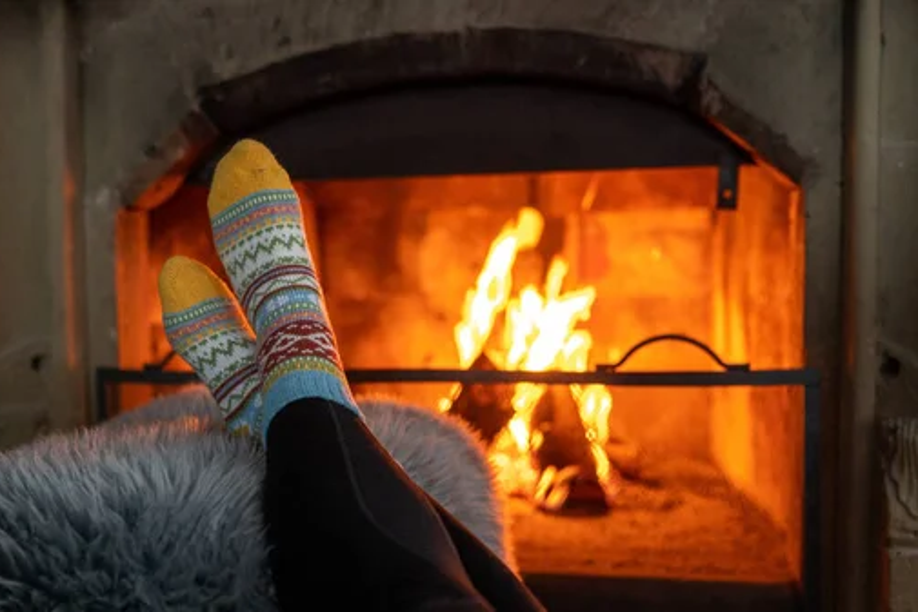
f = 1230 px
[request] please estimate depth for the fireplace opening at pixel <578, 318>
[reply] About 1.95 metres
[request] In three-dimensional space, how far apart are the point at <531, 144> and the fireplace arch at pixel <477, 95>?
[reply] About 0.10 metres
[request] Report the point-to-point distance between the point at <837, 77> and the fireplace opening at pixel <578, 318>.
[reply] About 0.58 metres
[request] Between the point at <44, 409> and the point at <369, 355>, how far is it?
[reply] About 0.58 metres
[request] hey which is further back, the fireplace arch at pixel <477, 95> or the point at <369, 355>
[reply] The point at <369, 355>
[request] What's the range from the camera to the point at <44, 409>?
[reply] About 1.62 metres
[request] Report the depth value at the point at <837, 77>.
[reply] About 1.51 metres
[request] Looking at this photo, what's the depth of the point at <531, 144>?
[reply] About 1.63 metres
